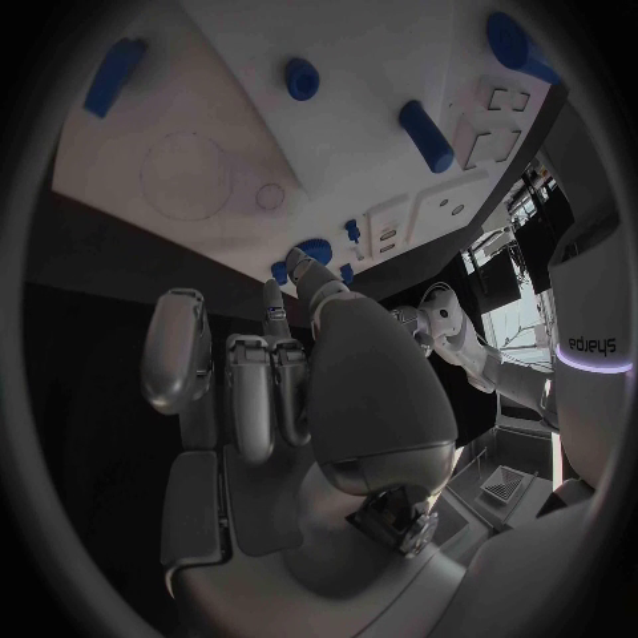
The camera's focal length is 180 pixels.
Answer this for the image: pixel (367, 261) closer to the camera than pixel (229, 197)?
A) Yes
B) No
B)
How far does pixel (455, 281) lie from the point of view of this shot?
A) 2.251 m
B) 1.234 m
B)
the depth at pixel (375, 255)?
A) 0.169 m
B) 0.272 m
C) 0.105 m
B)
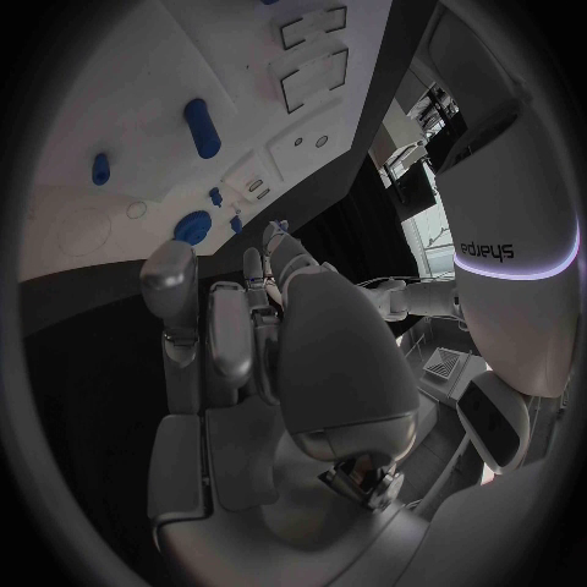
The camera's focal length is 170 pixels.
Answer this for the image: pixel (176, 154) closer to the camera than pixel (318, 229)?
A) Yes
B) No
A)
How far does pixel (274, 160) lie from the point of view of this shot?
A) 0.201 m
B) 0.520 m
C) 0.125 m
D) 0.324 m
A)
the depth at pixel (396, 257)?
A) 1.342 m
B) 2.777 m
A)
